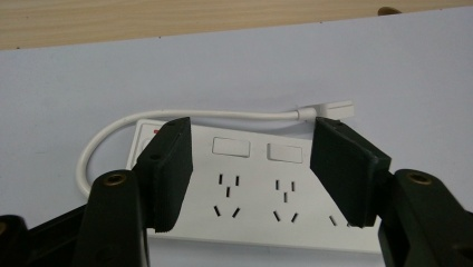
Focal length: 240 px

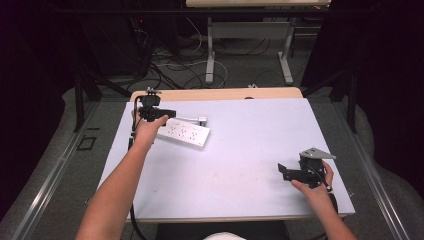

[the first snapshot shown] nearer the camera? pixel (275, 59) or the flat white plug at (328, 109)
the flat white plug at (328, 109)
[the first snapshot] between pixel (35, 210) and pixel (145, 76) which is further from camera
pixel (145, 76)
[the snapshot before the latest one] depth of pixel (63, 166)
~19.0 cm
